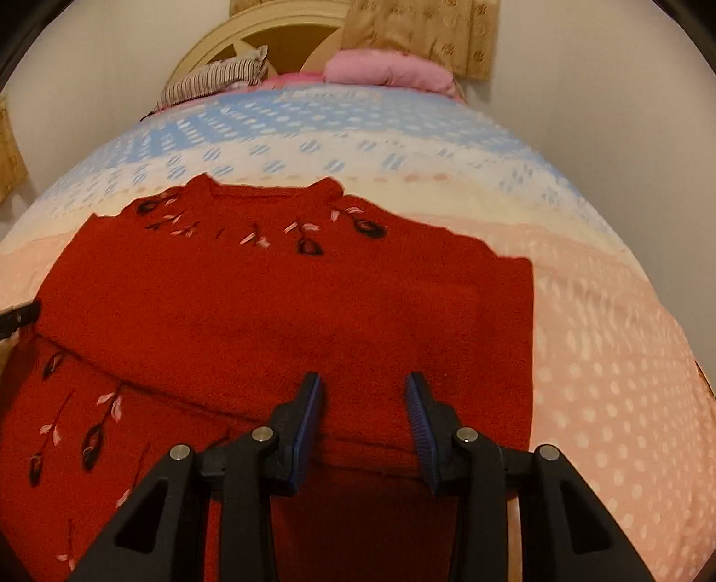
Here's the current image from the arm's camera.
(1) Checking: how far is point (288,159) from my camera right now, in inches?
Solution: 11.8
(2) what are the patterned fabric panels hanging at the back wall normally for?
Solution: covering a window
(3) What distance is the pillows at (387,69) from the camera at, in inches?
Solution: 32.8
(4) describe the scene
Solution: A wrist or handheld camera looks across a bed in a room with pale walls and patterned curtains. A red garment with dark and pink leaf-like decorations lies partly folded at the near end, with black gripper fingers in front of it. Pillows and a curved headboard are at the far end.
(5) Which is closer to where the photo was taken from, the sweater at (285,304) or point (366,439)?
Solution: point (366,439)
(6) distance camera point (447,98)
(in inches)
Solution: 32.9
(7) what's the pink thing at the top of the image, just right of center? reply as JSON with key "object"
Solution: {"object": "pillow"}
